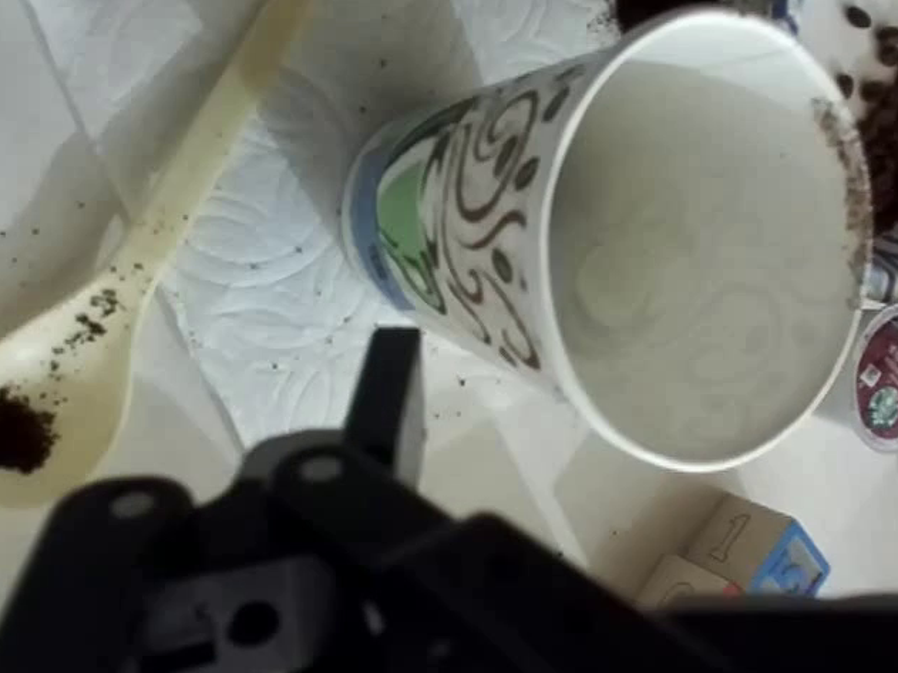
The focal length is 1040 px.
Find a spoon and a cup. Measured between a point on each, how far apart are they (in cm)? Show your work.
Spoon: at (49, 373), depth ≈ 24.1 cm
Cup: at (612, 224), depth ≈ 26.9 cm
Gap across the image ≈ 13.8 cm
Depth gap = 26.9 - 24.1 = 2.8 cm
Straight-line distance = √(gap across the image² + depth gap²) = √(13.8² + 2.8²) = 14.1 cm
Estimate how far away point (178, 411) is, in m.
0.259
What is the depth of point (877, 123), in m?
0.374
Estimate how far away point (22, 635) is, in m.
0.090
